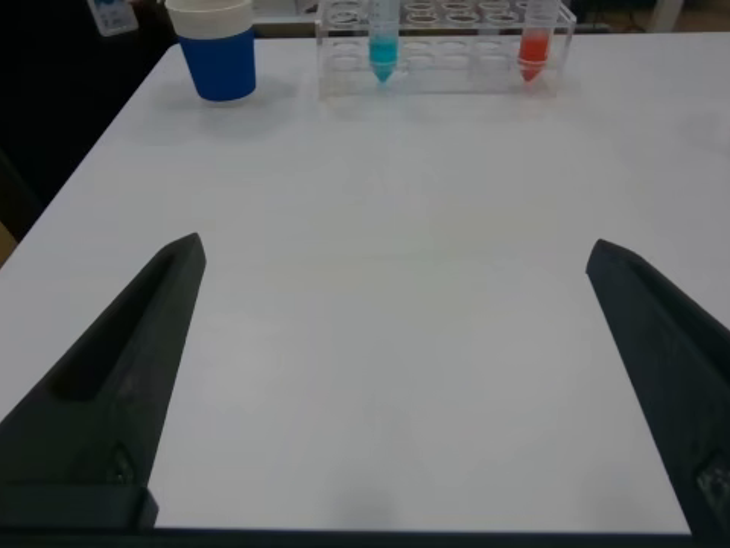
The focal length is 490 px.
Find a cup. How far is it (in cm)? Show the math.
Pixel: (225, 69)
Edge pixels: (182, 51), (253, 48)
Size in pixels = √((253 - 182)² + (51 - 48)²) = 71 px
Physical size ≈ 6.4 cm
Distance from the camera = focal length × physical size / size in pixels = 490 × 6.4 / 71 = 44.2 cm
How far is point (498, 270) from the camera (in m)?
0.316
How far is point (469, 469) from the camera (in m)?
0.225
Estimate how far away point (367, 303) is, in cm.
29.7
